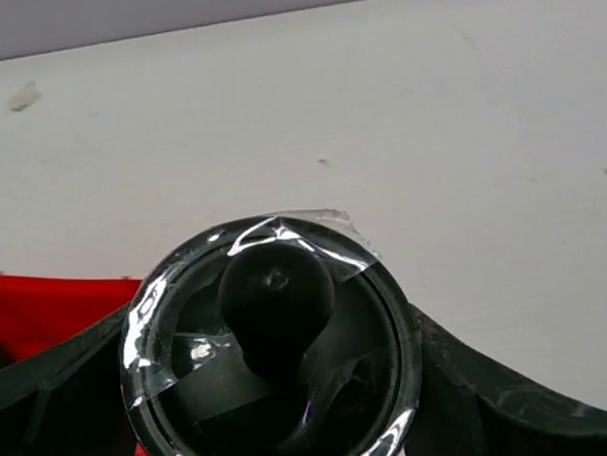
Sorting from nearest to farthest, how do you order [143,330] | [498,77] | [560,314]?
[143,330] < [560,314] < [498,77]

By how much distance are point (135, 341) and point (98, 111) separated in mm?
380

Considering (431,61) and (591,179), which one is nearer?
(591,179)

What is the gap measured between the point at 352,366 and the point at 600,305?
0.295 metres

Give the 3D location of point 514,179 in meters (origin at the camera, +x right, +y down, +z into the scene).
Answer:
(0.152, -0.035, 0.388)

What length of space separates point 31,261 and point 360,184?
244 millimetres

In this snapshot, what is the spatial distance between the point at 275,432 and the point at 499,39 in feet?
1.449

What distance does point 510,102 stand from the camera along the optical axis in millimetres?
423

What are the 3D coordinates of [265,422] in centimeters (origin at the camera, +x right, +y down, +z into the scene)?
(-0.7, 3.8, 10.2)

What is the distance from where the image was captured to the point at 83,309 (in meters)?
0.290

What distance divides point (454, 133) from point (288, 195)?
5.39 inches

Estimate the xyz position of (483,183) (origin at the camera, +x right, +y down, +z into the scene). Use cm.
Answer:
(13.0, -3.2, 38.8)

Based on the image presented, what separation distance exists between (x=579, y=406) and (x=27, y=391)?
84 millimetres

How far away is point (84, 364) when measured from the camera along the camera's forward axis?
0.096 meters

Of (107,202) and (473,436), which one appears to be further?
(107,202)

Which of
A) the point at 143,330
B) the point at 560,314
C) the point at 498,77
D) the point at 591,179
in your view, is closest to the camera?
the point at 143,330

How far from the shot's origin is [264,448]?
0.100 metres

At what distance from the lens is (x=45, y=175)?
41.1 cm

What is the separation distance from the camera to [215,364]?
0.346ft

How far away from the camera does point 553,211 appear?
14.69 inches

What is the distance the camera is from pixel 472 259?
0.358 m

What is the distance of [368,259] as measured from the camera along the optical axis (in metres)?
0.115

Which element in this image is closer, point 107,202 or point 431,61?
point 107,202
